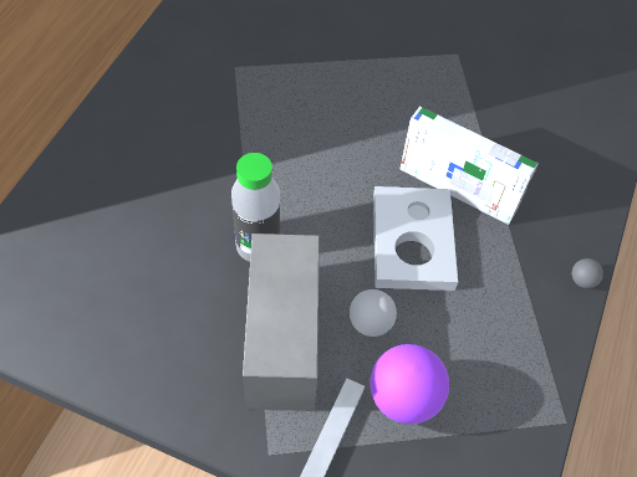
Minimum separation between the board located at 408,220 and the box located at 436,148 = 0.5 cm
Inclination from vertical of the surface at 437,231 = 90 degrees
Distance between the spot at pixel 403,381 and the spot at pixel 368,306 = 8.5 cm
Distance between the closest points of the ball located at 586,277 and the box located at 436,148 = 7.6 cm
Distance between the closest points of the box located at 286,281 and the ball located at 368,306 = 3.0 cm
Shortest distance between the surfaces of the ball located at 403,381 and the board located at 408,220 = 7.7 cm
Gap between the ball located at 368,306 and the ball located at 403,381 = 2.4 cm
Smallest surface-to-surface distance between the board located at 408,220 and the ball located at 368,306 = 1.7 cm
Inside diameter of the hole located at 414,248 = 3.8 cm
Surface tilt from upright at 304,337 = 90 degrees
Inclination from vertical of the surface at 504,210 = 0 degrees
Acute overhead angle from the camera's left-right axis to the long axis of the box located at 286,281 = 89 degrees
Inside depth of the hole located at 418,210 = 0.7 cm
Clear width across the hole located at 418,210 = 2.2 cm
